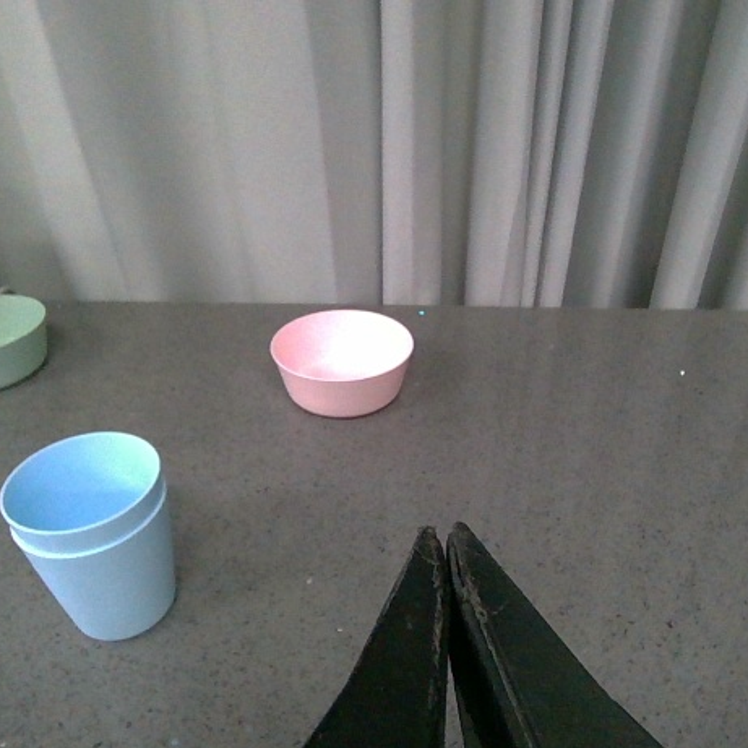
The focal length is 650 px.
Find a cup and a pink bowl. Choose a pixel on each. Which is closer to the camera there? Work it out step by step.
Cup: pixel (85, 511), depth ≈ 36.8 cm
Pink bowl: pixel (341, 361), depth ≈ 60.9 cm
Depths: 36.8 < 60.9
Closer: cup
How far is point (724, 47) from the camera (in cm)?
57.6
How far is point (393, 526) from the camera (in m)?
0.434
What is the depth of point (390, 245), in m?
0.687
